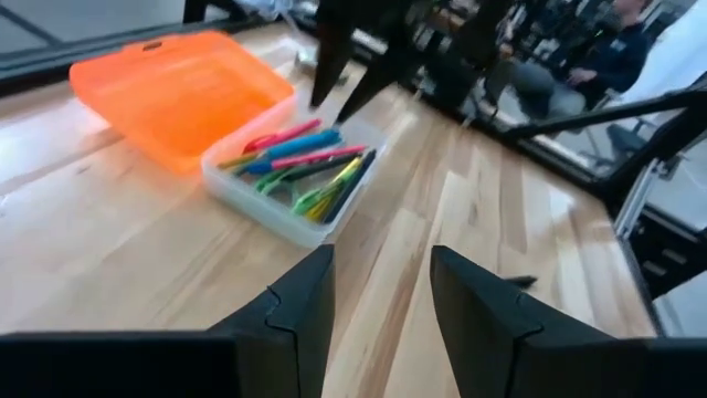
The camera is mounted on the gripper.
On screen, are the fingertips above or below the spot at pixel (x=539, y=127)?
Below.
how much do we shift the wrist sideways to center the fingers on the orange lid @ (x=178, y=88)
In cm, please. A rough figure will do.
Left 21cm.
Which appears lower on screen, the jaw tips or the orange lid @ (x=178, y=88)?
The jaw tips.
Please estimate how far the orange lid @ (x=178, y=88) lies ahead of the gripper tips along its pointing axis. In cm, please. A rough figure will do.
32cm.
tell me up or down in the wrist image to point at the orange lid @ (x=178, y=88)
Up.
